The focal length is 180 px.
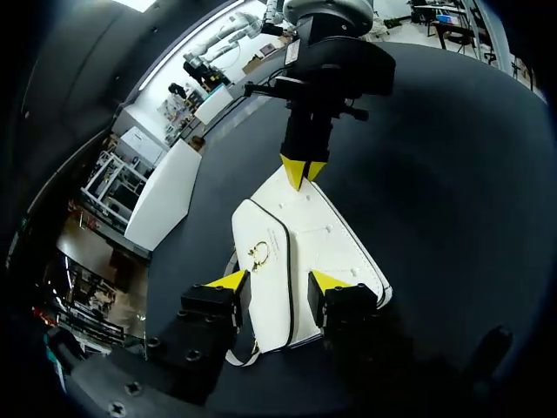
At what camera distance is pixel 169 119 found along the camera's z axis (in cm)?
442.1

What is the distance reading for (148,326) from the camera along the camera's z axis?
0.379 m

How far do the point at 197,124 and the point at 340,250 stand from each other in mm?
5707

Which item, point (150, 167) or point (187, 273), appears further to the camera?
point (150, 167)

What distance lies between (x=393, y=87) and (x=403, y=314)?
1.394ft

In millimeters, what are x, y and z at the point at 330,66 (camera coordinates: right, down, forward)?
(44, -120, 119)

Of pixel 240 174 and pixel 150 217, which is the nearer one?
pixel 240 174

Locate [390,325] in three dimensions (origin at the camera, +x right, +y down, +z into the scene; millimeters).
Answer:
(48, 50, 56)

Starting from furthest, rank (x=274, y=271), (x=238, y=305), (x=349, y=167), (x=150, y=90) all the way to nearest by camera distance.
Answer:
(x=150, y=90) → (x=349, y=167) → (x=274, y=271) → (x=238, y=305)

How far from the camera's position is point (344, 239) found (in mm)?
148

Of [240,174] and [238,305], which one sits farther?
[240,174]

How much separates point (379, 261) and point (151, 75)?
20.997 ft

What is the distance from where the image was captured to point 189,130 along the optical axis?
4.731m

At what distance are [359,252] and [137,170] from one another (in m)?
4.946

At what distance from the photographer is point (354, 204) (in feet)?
0.733

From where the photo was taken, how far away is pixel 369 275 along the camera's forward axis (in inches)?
4.69

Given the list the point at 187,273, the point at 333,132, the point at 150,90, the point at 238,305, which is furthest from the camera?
the point at 150,90

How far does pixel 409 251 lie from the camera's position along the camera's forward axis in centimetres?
15.2

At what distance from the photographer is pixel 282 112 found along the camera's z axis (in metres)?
0.518

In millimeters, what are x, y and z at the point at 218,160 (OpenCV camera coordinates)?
(-212, -168, 621)

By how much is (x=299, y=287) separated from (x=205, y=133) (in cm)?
129.6

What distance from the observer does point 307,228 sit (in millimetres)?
180

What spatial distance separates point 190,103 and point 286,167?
18.577 feet
